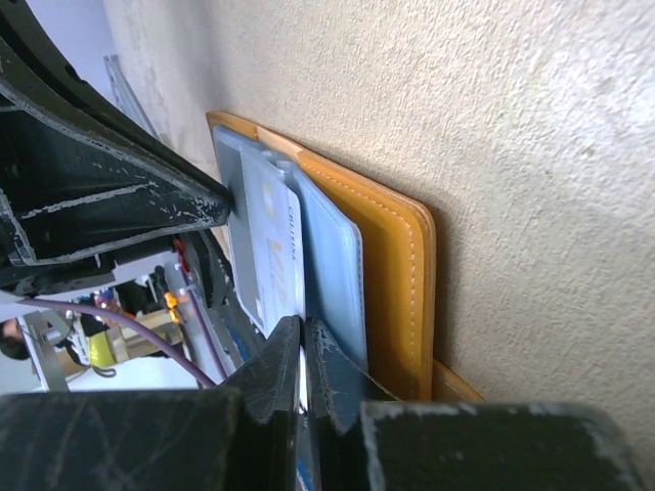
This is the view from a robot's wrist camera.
Operator: Is the white credit card @ (272, 257) out past 270 millimeters from the camera? True or false?
Robot: false
Operator: Identify whichever of the spot at (581, 309) and the spot at (155, 465) lies farther from the camera.
Robot: spot at (581, 309)
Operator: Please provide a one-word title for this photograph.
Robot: Cardholder
Operator: How far away from the viewer does the leather cover @ (394, 277) sit? (Unit: mm) Roughly is fine.
Robot: 102
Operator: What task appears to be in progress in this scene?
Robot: Handling a card in a holder
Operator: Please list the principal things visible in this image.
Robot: The image shows a tan stitched holder with clear plastic sleeves, a pale card, black gripper parts, a textured beige surface, and a cluttered background with a purple cable.
Operator: Could you tell me how far apart the leather cover @ (394, 277) and the spot at (567, 380) really are? (Unit: mm) Roughly is fine.
Robot: 40
